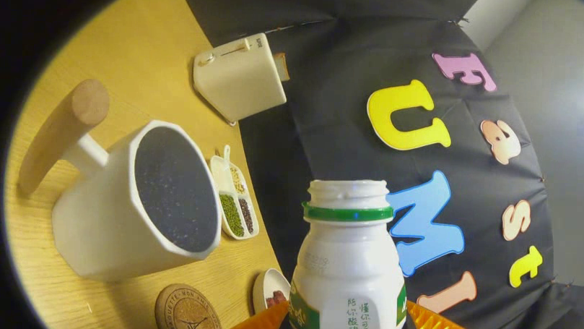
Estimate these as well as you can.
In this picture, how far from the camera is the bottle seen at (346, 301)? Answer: About 7.8 cm.
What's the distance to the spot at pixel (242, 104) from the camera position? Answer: Looks like 52.8 cm.
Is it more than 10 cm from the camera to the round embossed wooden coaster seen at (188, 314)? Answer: Yes.
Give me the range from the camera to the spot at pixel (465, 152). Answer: 75.6 cm, roughly.
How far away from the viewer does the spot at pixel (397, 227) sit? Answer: Maybe 69.6 cm.
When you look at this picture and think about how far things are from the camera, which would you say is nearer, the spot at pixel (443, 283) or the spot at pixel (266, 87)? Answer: The spot at pixel (266, 87) is the nearer one.
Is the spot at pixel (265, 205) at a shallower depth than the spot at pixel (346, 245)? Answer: No.
